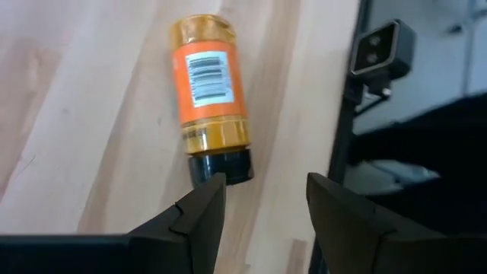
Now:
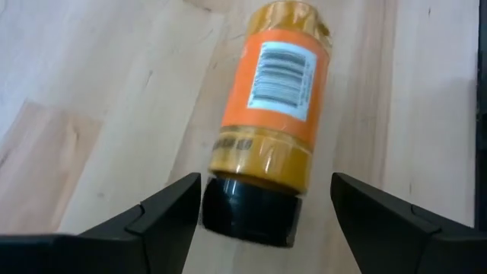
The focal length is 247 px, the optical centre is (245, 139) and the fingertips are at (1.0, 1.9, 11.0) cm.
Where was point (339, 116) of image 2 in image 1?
[252, 68]
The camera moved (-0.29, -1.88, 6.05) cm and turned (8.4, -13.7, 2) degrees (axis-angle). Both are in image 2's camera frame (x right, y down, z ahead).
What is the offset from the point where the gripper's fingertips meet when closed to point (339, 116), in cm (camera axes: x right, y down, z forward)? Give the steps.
In image 1: (252, 68)
Lens distortion: small
Corrected for the turn = (252, 68) rotated by (-8.4, 13.7, -2) degrees = (310, 103)
Parallax in x = 310 - 339 = -29 px
Pixels from centre = 310 - 245 = 65 px
Depth = (focal length · move right - pixels from centre · move ahead) / parallax = (247 · (-0.29) - 65 · 6.05) / (-29) = (-71.63 - 393.25) / (-29) = -464.88 / (-29) = 16.0 cm
Right of the camera = (x - centre x) · depth / focal length = (339 - 245) · 16.0 / 247 = 6.1 cm
Down from the camera = (y - centre y) · depth / focal length = (116 - 139) · 16.0 / 247 = -1.5 cm
Offset = (right, down, depth) - fingertips = (6.1, -1.5, 16.0) - (1.0, 1.9, 11.0) = (5.1, -3.4, 5.0) cm
Between the fingers? no
